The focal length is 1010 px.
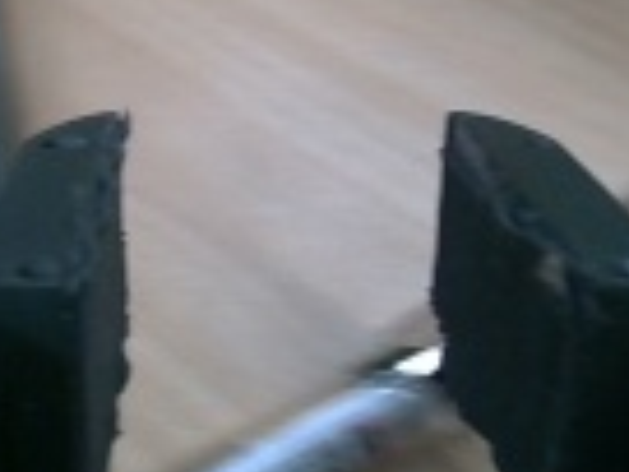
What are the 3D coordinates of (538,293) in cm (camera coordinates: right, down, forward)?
(1.6, 0.4, 7.8)

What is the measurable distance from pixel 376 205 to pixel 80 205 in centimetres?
7.0

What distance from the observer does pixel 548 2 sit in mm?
160

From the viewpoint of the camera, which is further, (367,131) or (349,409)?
(367,131)

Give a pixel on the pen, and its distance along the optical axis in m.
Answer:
(265, 469), 0.128 m

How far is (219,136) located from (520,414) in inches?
3.25

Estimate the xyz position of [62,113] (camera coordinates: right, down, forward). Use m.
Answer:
(-0.041, -0.020, 0.160)

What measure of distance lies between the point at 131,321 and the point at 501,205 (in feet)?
0.232

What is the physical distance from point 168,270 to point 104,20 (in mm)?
51

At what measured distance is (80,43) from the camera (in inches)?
6.57

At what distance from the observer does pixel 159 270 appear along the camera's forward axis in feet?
0.474

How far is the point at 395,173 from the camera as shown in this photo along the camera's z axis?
5.83 inches

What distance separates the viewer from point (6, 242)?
76 millimetres

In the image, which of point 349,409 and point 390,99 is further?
point 390,99

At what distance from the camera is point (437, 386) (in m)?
0.131

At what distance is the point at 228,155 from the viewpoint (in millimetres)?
153

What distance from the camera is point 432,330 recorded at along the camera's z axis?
13.5 centimetres
